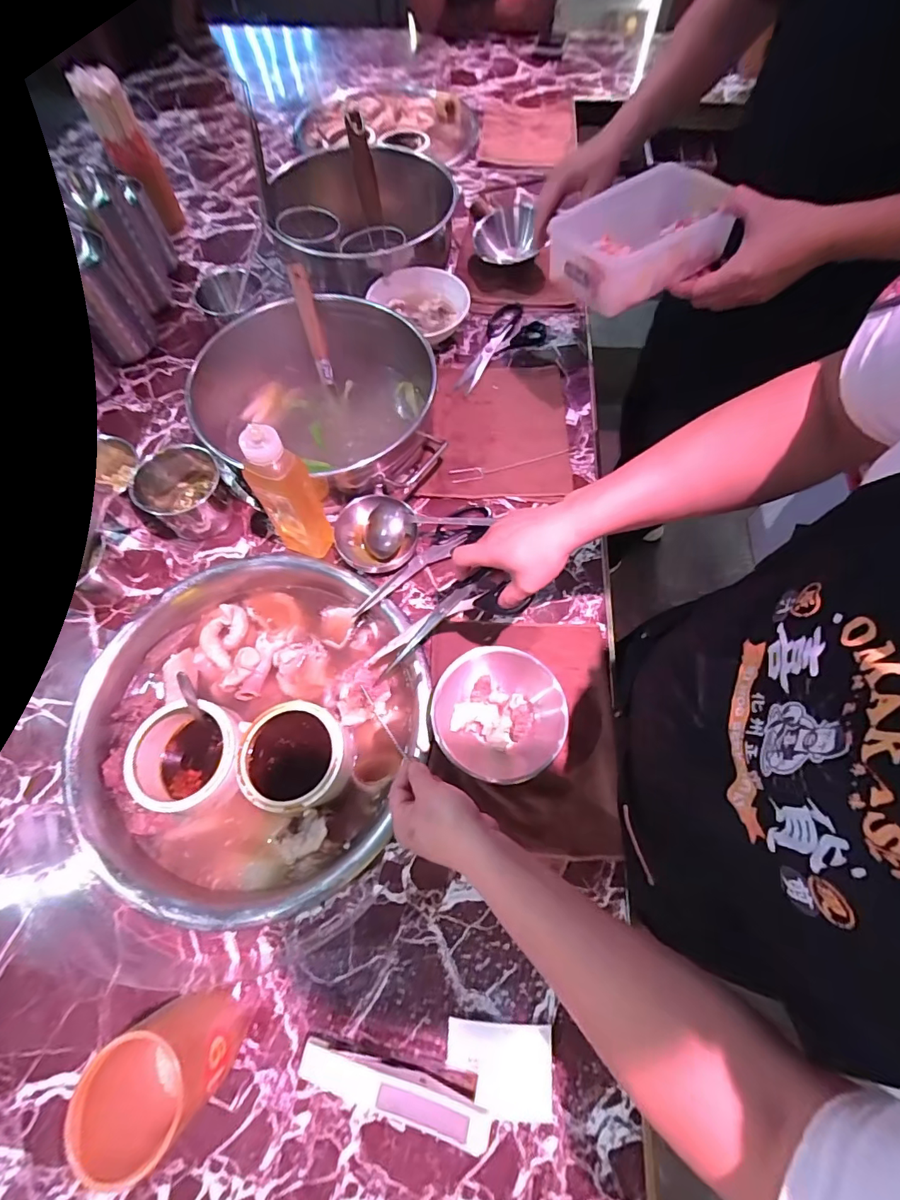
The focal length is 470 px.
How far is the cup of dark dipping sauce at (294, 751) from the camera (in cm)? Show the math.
Edge pixels: (237, 763), (352, 763)
Actual size ≈ 14.1 cm
Size in the image = 352 − 237 = 115 px
Distance = focal length × actual size ÷ size in the image = 470 × 14.1 ÷ 115 = 57.6 cm
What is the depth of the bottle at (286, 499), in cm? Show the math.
Edge pixels: (247, 424), (325, 557)
Actual size ≈ 19.4 cm
Size in the image = √((325 − 247)² + (557 − 424)²) = 154 px
Distance = focal length × actual size ÷ size in the image = 470 × 19.4 ÷ 154 = 59.2 cm
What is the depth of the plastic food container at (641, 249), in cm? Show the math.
Edge pixels: (550, 279), (730, 189)
Actual size ≈ 25.0 cm
Size in the image = √((730 − 550)² + (279 − 189)²) = 201 px
Distance = focal length × actual size ÷ size in the image = 470 × 25.0 ÷ 201 = 58.5 cm
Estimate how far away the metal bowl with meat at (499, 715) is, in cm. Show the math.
Edge pixels: (429, 715), (569, 715)
Actual size ≈ 16.6 cm
Size in the image = 569 − 429 = 140 px
Distance = focal length × actual size ÷ size in the image = 470 × 16.6 ÷ 140 = 55.7 cm
